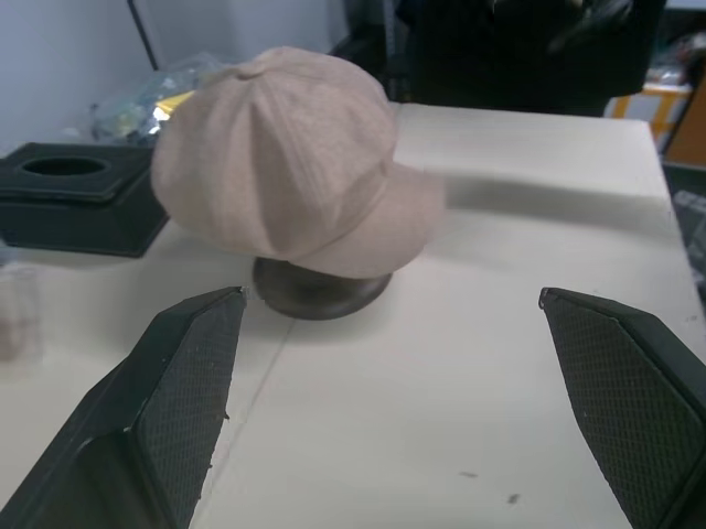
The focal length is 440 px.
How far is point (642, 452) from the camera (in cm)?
6.8
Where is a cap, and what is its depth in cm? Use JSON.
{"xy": [287, 155], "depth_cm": 28.5}
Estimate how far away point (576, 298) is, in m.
0.09
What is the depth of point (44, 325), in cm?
45.0
